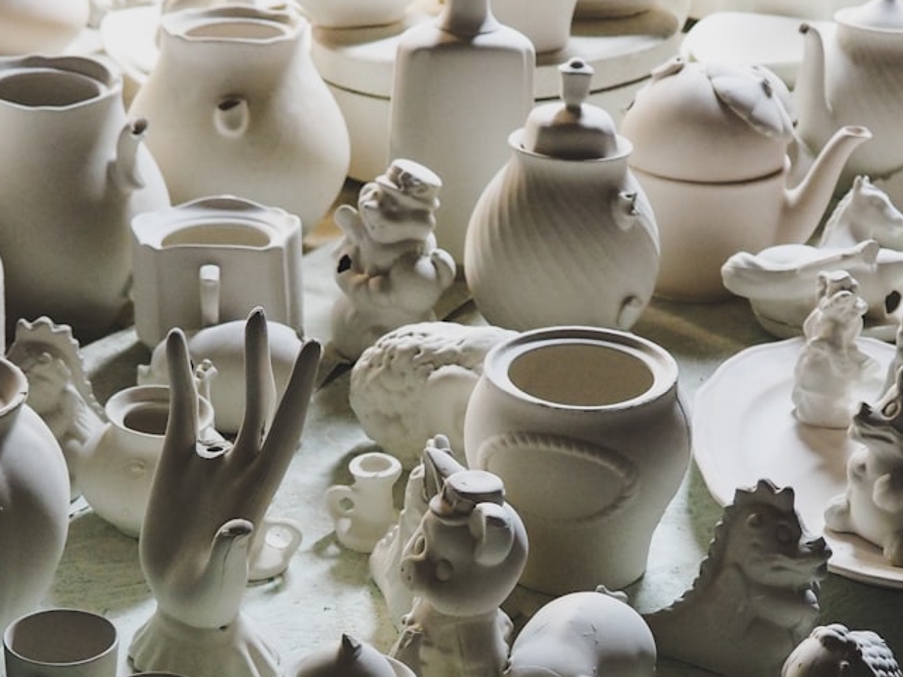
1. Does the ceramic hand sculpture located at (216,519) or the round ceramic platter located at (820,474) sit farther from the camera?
round ceramic platter
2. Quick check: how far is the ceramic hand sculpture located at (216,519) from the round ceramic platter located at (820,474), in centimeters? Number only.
48.2
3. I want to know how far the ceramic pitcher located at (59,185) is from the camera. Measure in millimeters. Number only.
1798
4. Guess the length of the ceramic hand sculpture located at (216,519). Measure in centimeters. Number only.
20.6
